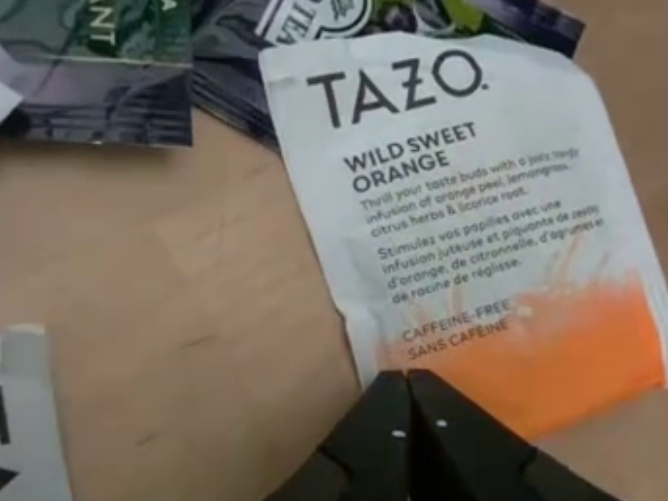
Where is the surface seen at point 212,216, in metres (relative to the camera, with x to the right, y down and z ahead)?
(-0.019, -0.005, 0.101)

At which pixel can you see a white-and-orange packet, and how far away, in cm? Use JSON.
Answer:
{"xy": [476, 206], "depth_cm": 11.6}

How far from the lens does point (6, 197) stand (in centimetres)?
8.7

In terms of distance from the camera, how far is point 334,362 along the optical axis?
0.102 m

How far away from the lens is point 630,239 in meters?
0.121

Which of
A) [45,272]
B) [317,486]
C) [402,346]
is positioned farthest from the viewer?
[402,346]

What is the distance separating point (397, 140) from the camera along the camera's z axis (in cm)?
11.5

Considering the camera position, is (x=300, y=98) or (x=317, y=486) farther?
(x=300, y=98)

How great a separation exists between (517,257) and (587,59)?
0.243 feet

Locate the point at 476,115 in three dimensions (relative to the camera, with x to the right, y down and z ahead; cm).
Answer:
(2.7, -2.5, 12.1)

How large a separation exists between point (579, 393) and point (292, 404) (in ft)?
0.173

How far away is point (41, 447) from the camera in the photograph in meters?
0.079

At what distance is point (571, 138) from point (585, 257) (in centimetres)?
2.4

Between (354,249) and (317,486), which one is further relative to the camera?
(354,249)

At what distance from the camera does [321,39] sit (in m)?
0.119

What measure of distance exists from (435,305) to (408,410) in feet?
0.088

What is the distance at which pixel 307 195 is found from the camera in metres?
0.107

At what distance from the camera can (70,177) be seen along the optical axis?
9.2 centimetres
